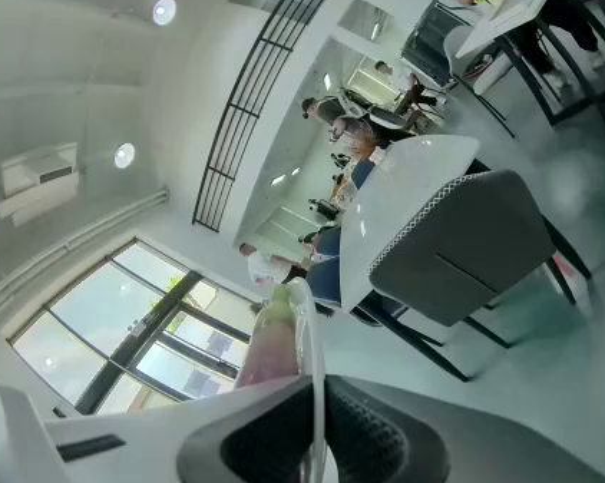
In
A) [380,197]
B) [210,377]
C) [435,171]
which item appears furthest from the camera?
[210,377]

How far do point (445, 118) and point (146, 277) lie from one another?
6.12 m

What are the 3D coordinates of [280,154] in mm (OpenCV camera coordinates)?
(-583, -2244, 5495)

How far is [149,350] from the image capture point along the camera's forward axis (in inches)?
116.45

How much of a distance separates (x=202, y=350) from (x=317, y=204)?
6455 mm

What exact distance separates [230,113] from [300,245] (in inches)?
166.19

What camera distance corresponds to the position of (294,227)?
7.86 metres

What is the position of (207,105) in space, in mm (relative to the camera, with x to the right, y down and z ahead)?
(-2138, -3066, 4402)

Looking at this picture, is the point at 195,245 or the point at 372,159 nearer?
the point at 372,159

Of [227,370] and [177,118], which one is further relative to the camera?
[177,118]

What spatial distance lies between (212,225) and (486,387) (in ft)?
19.70

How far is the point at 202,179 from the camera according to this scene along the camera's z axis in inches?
200.78

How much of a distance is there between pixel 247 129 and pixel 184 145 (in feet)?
5.48

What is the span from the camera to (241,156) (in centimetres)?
476.1

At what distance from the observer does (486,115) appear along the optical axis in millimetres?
1604

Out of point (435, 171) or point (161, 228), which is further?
point (161, 228)

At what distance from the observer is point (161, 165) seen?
5106 millimetres

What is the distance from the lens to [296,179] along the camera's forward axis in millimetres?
8493

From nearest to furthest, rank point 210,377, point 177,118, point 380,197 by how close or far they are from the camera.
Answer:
1. point 380,197
2. point 210,377
3. point 177,118

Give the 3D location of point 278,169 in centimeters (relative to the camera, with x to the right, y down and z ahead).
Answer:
(-68.2, -204.5, 616.1)

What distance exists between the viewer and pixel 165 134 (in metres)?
4.75

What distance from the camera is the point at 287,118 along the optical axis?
4.43 meters

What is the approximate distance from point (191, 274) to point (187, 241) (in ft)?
2.82
